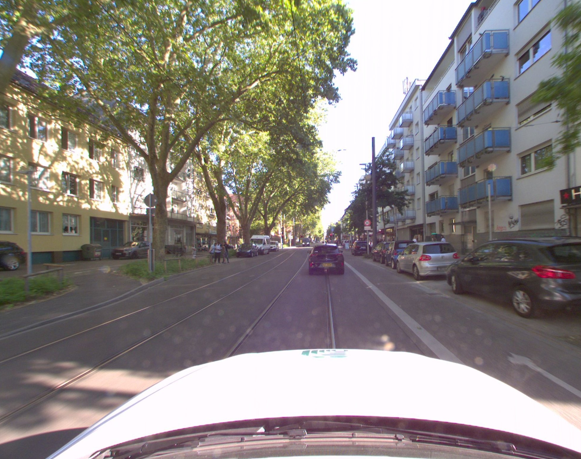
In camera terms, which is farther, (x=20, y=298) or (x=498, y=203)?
(x=498, y=203)

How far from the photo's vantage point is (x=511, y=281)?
5.65m

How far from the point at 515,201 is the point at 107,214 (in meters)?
33.9

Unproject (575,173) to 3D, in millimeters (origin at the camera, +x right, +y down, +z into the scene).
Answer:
(12061, -2355, 10968)

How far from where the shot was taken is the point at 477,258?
23.1 feet

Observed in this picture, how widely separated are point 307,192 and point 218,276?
40.5 m

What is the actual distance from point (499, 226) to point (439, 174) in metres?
7.24

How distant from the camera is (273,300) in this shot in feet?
25.4

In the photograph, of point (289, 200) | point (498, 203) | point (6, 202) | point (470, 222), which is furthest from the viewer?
point (289, 200)

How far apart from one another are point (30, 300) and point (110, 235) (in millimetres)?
24532

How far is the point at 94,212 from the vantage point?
28899mm

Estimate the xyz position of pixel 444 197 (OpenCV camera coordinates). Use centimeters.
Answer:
(1219, -251, 2155)

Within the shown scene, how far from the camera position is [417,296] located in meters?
7.64

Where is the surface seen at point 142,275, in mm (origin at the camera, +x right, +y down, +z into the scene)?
(-6517, 2056, 13645)

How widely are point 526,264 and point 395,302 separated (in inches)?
114

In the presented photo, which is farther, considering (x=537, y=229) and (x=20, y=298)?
(x=537, y=229)

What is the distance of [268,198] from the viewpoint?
176 ft

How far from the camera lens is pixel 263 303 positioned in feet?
24.3

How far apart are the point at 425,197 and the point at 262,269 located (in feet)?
67.9

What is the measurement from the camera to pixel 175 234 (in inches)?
1807

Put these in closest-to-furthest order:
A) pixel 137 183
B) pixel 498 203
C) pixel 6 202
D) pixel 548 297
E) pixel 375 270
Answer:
pixel 548 297, pixel 375 270, pixel 498 203, pixel 6 202, pixel 137 183

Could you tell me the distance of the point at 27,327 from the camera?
20.6ft
